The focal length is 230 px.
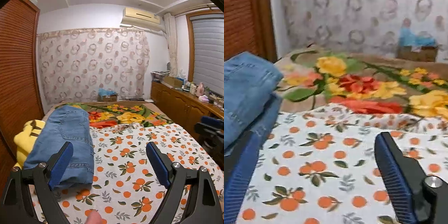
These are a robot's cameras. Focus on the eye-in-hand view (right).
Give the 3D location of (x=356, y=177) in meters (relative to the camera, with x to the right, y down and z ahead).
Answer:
(0.038, 0.117, 0.401)

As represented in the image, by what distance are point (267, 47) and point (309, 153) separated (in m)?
1.013

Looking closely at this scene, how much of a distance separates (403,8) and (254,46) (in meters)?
1.352

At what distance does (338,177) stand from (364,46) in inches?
73.68

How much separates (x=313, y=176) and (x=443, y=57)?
1.946m

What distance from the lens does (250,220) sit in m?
0.317

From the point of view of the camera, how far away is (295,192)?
1.221 ft

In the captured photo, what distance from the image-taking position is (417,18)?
72.43 inches

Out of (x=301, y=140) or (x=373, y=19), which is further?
(x=373, y=19)

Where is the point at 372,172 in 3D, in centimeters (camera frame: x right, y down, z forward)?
(6.6, 11.1, 40.9)

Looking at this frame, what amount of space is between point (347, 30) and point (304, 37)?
469 millimetres

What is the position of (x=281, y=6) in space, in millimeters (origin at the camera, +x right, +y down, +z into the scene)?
(-546, -1061, 2122)

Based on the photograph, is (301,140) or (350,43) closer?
(301,140)

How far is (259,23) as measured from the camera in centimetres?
116.7

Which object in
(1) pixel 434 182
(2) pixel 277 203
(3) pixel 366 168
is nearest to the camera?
(1) pixel 434 182

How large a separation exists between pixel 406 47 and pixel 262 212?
5.902ft

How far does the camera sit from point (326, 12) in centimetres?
203.4

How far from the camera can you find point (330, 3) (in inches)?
77.90

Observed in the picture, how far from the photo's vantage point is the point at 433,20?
180.7 centimetres

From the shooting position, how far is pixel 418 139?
46.7cm

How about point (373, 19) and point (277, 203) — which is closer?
point (277, 203)

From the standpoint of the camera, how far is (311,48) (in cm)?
156.1

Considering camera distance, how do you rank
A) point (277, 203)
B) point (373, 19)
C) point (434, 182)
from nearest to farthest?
1. point (434, 182)
2. point (277, 203)
3. point (373, 19)
